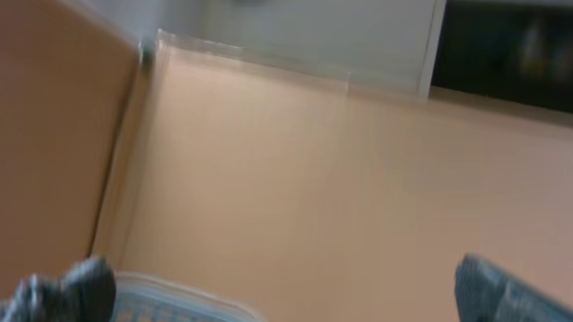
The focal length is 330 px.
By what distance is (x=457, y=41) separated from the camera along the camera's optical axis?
7.836 ft

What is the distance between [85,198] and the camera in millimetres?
751

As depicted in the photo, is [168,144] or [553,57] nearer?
[168,144]

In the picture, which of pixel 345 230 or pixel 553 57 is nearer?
pixel 345 230

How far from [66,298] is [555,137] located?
89.8 centimetres

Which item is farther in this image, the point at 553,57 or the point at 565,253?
the point at 553,57

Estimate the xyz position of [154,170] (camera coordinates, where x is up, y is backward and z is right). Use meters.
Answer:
(-0.025, -0.840, -0.335)

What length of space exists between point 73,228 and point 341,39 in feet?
7.64

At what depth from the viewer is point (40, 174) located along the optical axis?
646 mm

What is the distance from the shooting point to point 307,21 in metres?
2.63

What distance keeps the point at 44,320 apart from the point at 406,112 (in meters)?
0.78

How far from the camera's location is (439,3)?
2.47m

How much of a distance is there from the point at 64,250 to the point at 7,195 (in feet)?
0.63

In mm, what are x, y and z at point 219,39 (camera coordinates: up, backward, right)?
(1017, -2750, -557)

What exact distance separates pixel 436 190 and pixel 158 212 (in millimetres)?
669

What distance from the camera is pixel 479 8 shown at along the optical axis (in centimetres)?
236.4

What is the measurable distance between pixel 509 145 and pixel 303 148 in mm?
456

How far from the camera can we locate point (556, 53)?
226.4 centimetres

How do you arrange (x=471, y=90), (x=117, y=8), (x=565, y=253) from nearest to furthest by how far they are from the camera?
(x=565, y=253), (x=117, y=8), (x=471, y=90)

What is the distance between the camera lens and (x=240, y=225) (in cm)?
80.1

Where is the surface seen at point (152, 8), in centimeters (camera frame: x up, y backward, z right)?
(110.5, -237.9, -97.2)

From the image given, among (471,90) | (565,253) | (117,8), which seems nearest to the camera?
(565,253)

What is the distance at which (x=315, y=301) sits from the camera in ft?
2.52
